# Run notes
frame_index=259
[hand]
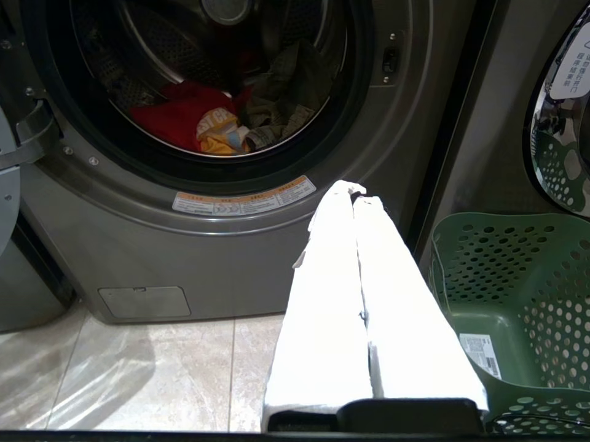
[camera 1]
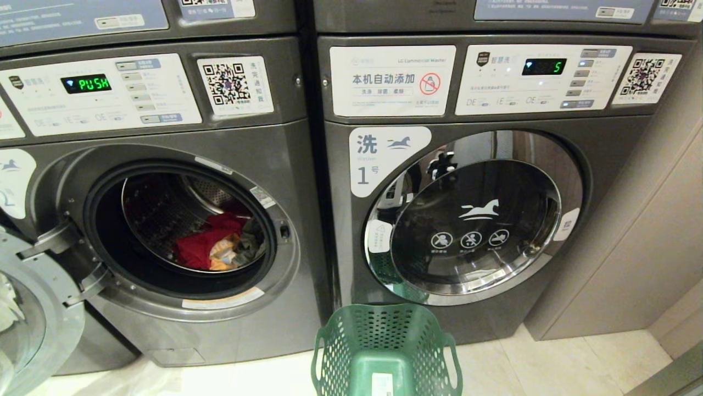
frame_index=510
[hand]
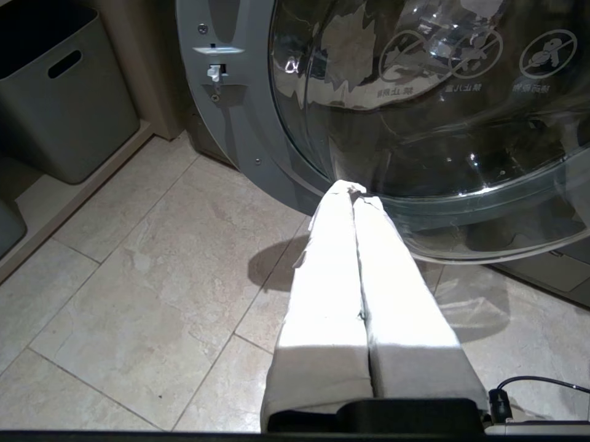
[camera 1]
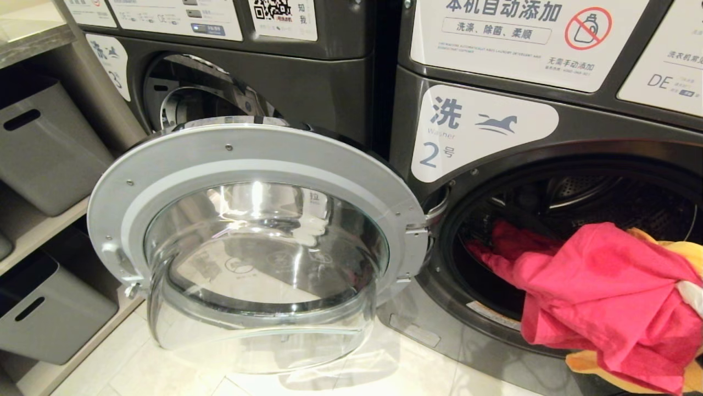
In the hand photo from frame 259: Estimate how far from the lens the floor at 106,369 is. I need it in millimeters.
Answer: 794 mm
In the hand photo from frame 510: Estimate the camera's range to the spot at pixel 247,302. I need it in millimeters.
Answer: 798 mm
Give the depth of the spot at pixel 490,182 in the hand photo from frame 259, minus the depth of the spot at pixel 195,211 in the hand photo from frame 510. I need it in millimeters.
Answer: -277 mm
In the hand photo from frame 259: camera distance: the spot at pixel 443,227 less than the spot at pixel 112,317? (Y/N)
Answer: Y
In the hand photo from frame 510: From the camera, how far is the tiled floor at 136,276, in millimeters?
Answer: 828 mm
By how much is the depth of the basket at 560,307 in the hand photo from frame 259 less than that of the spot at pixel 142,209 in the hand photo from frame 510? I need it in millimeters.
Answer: 197 mm
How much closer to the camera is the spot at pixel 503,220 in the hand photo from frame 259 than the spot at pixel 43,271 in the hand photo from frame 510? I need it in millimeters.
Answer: 144 mm
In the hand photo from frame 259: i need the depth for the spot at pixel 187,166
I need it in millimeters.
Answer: 672 mm
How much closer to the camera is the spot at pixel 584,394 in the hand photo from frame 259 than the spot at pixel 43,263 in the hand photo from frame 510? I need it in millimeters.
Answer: 362 mm
